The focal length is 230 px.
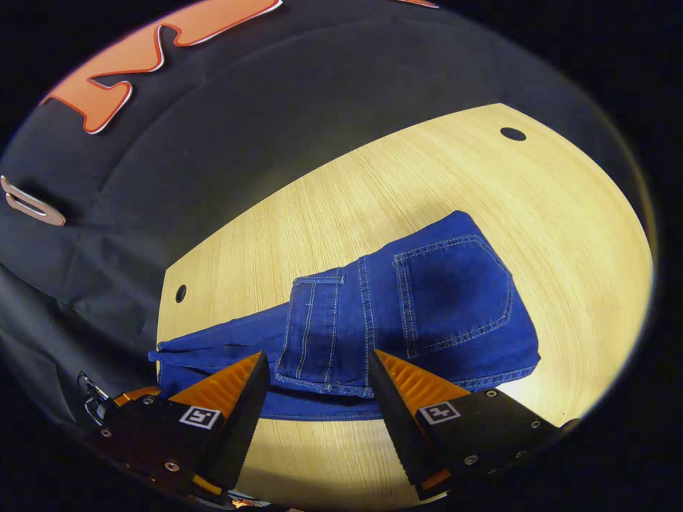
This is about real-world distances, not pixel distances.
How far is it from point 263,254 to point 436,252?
297 millimetres

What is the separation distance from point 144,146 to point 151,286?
0.58 m

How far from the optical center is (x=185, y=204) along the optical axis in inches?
14.97

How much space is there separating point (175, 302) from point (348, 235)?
499mm

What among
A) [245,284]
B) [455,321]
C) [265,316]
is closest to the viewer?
[455,321]

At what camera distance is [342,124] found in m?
0.34

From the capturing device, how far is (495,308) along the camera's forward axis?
0.508ft

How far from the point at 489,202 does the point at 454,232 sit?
11.2cm

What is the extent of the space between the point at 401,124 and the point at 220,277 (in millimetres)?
511

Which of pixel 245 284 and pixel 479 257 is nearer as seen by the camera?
pixel 479 257

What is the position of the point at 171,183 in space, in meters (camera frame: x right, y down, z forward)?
(-0.311, -0.159, 0.317)

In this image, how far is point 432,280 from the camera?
196mm

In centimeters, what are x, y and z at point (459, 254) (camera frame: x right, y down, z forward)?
(11.3, -0.2, 19.5)

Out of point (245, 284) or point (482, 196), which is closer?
point (482, 196)

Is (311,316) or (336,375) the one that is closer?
(336,375)

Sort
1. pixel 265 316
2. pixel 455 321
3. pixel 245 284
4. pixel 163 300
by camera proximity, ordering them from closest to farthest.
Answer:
1. pixel 455 321
2. pixel 265 316
3. pixel 245 284
4. pixel 163 300

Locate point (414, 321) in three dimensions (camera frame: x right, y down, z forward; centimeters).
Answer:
(6.6, 6.4, 18.6)

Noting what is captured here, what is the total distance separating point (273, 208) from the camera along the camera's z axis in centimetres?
43.6

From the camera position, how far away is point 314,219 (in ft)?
1.25

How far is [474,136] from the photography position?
0.987 feet

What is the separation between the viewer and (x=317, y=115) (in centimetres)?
30.7

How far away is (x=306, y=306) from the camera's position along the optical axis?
9.66 inches

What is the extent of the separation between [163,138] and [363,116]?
339 mm
